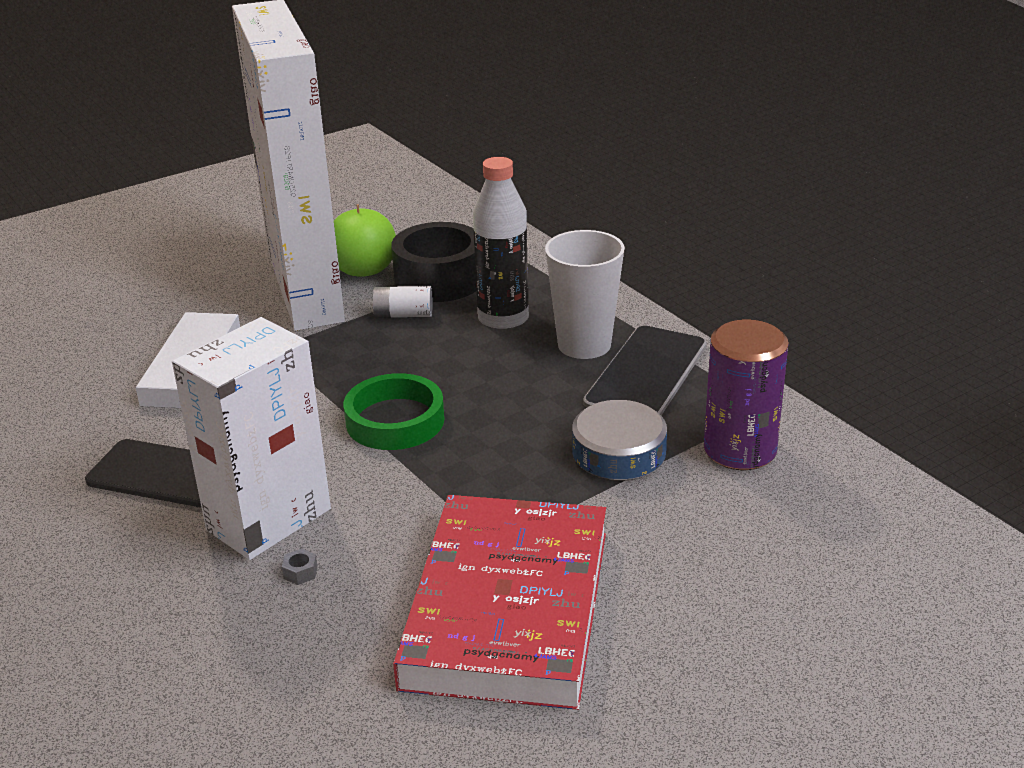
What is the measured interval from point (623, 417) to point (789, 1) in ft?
12.058

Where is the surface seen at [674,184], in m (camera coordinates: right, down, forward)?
(0.409, -0.502, 3.238)

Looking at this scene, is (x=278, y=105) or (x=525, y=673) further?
(x=278, y=105)

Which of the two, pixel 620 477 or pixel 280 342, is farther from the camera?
pixel 620 477

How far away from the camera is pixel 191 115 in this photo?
372.7 cm

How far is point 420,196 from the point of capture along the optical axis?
1.652 metres

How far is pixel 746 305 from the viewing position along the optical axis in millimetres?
2722

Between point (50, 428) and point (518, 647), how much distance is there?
561 mm

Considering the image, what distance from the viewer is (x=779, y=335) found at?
1107 millimetres

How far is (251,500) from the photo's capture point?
104.3 cm

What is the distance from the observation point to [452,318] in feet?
4.558

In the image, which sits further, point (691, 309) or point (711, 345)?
point (691, 309)

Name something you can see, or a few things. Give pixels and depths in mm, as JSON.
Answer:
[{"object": "can", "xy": [745, 394], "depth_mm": 1101}, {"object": "box", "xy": [290, 161], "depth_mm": 1275}]

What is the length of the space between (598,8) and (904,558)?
3.709 metres

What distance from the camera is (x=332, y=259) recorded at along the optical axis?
1.345 metres

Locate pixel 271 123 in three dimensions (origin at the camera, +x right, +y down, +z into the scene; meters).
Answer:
(-0.233, -0.253, 1.249)

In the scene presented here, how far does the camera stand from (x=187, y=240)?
1.565 metres

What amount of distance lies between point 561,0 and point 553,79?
2.605 feet
